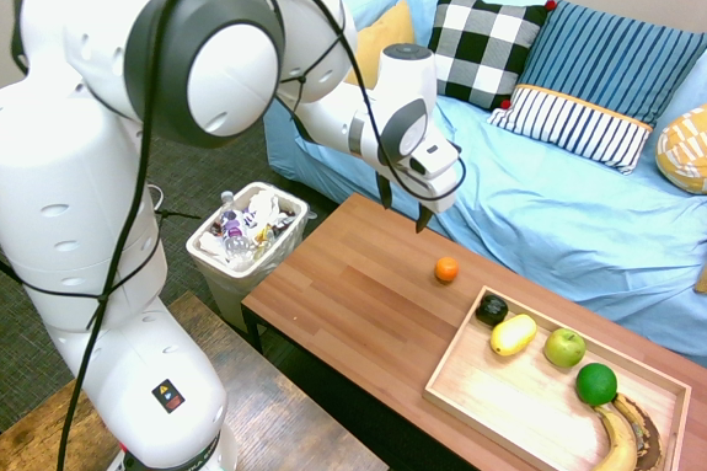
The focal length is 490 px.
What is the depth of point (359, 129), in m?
0.663
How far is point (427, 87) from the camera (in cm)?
69.4
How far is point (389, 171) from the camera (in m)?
0.864
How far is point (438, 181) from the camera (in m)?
0.760
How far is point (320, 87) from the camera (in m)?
0.484
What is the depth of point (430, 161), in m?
0.746
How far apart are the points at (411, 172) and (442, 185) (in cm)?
6.6
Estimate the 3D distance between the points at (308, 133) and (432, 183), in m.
0.210
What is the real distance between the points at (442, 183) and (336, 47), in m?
0.375
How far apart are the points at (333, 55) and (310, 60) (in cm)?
2.2
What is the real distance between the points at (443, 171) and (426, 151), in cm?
4.3
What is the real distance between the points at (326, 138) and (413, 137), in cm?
12.4
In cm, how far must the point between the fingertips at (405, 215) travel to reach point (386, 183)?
7.5
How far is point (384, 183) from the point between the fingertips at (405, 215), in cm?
7.7
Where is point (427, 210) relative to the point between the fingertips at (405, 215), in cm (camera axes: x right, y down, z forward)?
2.4, -0.8, -8.1
